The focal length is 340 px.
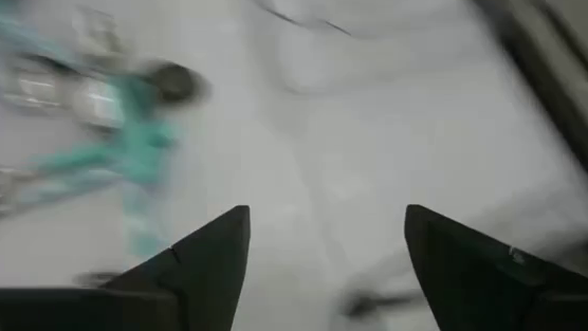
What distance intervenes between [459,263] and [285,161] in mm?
229

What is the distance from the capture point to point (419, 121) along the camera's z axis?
31.7 centimetres

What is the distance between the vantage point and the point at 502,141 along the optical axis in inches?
12.32

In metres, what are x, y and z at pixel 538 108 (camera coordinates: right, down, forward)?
(0.235, -0.055, 0.325)

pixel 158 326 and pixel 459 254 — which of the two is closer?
pixel 158 326

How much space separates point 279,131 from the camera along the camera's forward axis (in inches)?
12.17

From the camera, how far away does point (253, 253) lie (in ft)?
0.901

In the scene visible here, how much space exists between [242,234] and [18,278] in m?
0.268

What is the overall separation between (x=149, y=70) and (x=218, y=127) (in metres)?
0.091

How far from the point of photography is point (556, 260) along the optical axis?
26.7cm

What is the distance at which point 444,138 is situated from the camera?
312 millimetres

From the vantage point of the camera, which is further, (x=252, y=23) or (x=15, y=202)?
(x=252, y=23)

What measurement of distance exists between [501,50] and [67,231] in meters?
0.437

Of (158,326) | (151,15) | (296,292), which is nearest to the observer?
(158,326)

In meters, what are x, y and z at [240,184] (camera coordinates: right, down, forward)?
(-0.046, 0.016, 0.292)

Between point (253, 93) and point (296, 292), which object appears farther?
point (253, 93)

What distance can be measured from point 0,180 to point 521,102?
18.39 inches

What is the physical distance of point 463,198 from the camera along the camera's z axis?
0.966ft

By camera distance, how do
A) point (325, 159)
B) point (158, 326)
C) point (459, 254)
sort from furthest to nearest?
1. point (325, 159)
2. point (459, 254)
3. point (158, 326)

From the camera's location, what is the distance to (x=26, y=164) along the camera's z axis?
290mm

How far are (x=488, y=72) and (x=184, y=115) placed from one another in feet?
0.977

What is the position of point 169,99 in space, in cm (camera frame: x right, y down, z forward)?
(-11.5, -6.1, 31.3)

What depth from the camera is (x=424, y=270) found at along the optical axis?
0.093 meters
